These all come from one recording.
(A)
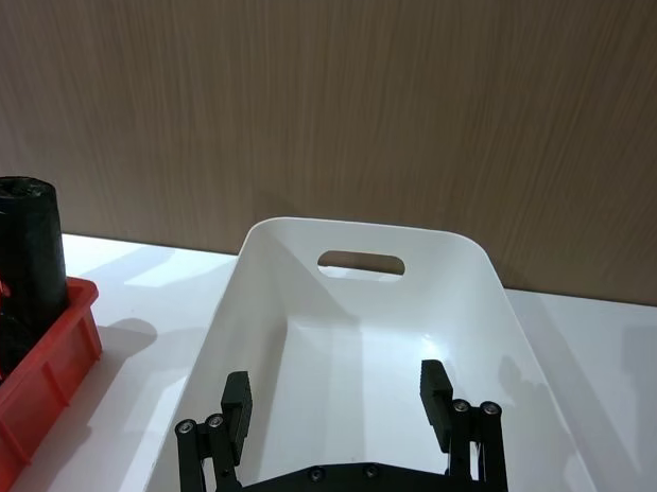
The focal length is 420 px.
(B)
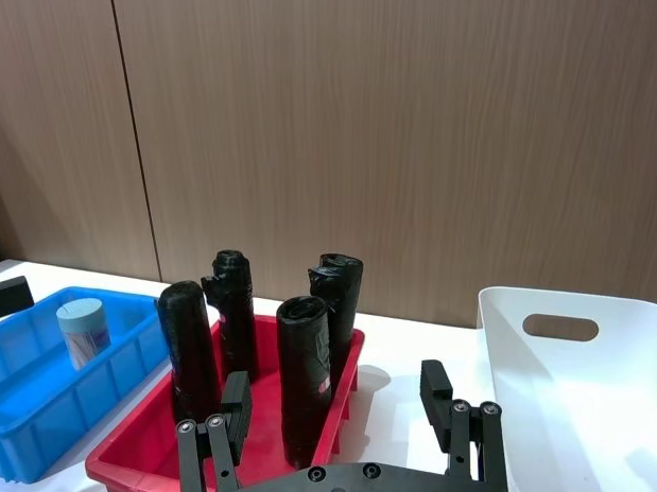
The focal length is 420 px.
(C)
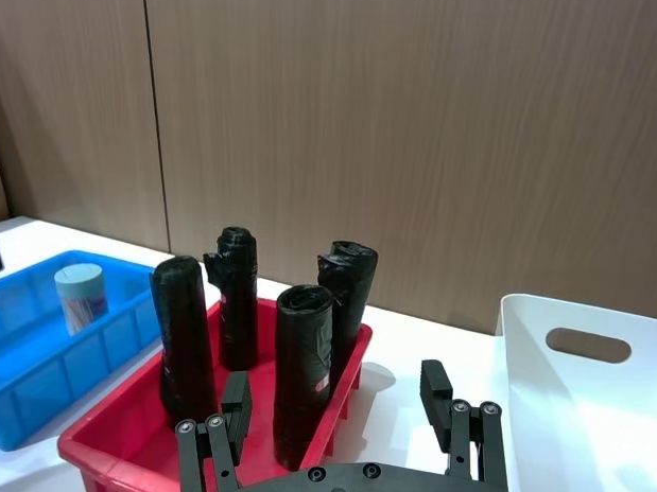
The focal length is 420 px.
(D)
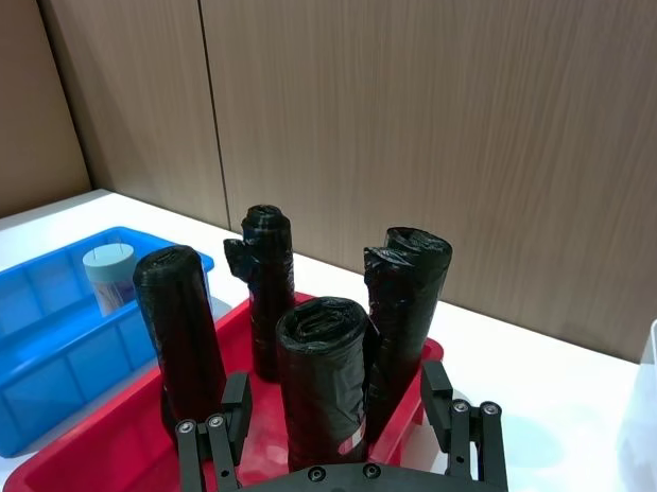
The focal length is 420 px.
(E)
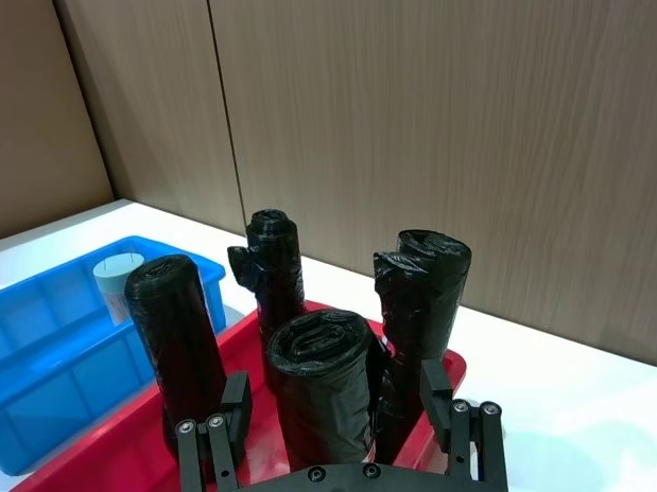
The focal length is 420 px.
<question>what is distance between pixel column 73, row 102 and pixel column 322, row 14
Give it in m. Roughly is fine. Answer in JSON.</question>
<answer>{"result_m": 0.59}</answer>
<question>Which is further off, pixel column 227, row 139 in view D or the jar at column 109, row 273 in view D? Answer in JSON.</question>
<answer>{"result": "pixel column 227, row 139 in view D"}</answer>
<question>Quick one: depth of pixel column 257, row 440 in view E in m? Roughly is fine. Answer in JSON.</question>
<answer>{"result_m": 0.33}</answer>
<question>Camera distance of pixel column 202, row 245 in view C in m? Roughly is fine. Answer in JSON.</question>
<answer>{"result_m": 0.71}</answer>
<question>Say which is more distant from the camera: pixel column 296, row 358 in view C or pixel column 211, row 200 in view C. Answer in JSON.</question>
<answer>{"result": "pixel column 211, row 200 in view C"}</answer>
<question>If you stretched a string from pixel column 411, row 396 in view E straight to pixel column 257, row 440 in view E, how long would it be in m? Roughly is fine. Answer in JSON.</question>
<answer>{"result_m": 0.13}</answer>
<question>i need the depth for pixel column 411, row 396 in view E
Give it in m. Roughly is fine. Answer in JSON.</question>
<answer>{"result_m": 0.28}</answer>
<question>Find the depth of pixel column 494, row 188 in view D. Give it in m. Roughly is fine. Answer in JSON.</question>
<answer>{"result_m": 0.42}</answer>
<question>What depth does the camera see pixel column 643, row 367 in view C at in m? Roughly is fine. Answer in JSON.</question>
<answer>{"result_m": 0.42}</answer>
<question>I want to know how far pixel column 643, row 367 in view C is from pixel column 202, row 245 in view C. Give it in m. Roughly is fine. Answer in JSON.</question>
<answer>{"result_m": 0.62}</answer>
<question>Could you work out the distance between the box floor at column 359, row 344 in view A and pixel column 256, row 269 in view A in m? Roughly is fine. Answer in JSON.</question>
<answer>{"result_m": 0.13}</answer>
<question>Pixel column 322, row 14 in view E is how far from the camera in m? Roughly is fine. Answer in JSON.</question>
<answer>{"result_m": 0.44}</answer>
